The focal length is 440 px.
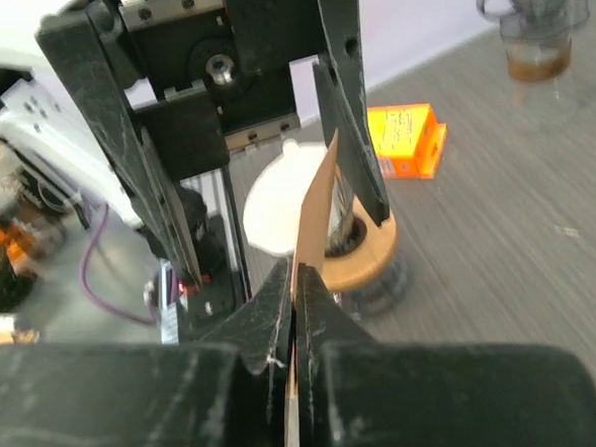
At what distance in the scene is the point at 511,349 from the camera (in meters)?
0.03

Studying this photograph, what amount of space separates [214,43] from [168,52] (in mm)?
22

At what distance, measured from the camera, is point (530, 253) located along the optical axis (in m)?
0.47

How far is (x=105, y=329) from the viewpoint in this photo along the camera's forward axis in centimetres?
67.0

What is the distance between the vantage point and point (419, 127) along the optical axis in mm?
606

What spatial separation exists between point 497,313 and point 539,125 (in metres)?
0.28

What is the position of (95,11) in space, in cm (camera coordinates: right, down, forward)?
(-8.6, -9.1, 18.6)

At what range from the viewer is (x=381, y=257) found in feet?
1.37

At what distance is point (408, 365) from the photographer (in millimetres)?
33

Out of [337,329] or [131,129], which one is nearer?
[337,329]

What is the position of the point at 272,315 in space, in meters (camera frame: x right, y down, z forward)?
(-0.005, 0.020, 0.095)

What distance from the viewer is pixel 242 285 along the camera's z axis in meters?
0.61

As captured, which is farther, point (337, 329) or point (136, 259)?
point (136, 259)

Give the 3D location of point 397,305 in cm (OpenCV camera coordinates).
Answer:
(11.3, 9.4, 49.9)

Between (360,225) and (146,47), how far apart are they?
292 millimetres

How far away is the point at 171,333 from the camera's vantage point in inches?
23.72

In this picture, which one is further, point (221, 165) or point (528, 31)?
point (528, 31)

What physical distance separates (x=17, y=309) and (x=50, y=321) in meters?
0.11

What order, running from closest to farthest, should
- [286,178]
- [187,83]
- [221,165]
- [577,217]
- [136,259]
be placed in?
1. [187,83]
2. [221,165]
3. [286,178]
4. [577,217]
5. [136,259]

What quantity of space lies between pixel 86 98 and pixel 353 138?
0.12 metres

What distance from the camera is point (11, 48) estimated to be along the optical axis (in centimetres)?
36.4

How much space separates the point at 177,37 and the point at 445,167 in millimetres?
469

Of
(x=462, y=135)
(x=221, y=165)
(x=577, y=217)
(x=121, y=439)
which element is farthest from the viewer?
(x=462, y=135)
